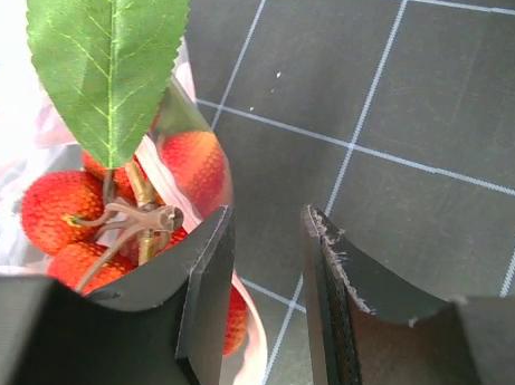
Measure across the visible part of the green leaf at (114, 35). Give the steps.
Physical span ≈ 4.2 cm
Endpoints: (27, 35), (182, 35)
Span in the image = 182 - 27 = 155 px
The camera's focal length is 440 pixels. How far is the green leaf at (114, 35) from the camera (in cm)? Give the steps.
Depth = focal length × physical span / span in the image = 440 × 4.2 / 155 = 11.9 cm
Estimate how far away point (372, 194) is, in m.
0.273
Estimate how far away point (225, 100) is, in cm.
32.6
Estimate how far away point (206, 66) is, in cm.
33.9
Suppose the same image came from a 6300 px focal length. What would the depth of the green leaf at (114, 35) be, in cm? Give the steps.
Depth = focal length × physical span / span in the image = 6300 × 4.2 / 155 = 170.7 cm
